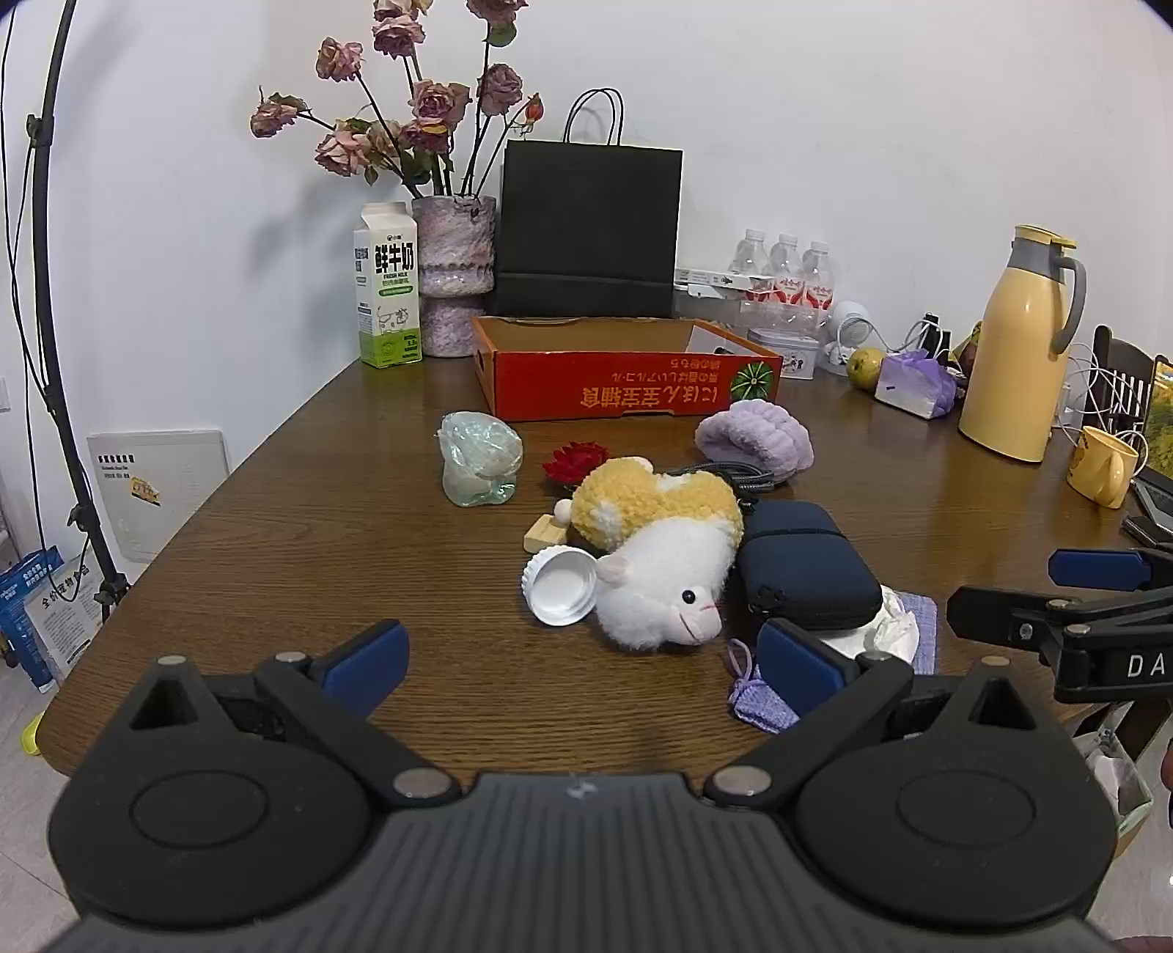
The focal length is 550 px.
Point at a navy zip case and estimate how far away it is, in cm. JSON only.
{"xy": [803, 565], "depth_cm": 26.2}
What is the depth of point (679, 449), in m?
0.491
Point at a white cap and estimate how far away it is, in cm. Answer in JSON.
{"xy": [561, 587], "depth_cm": 26.8}
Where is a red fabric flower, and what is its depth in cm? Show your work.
Position in the image: (576, 460)
Opposite edges: (550, 483), (594, 442)
Size in pixels = sqrt((594 - 550)**2 + (483 - 442)**2) = 60 px
Real size ~ 4.4 cm
Depth = focal length * real size / size in pixels = 550 * 4.4 / 60 = 40.3 cm
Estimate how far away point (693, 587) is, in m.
0.248
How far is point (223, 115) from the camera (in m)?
0.631
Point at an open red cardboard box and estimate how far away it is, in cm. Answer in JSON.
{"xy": [624, 382], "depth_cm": 53.9}
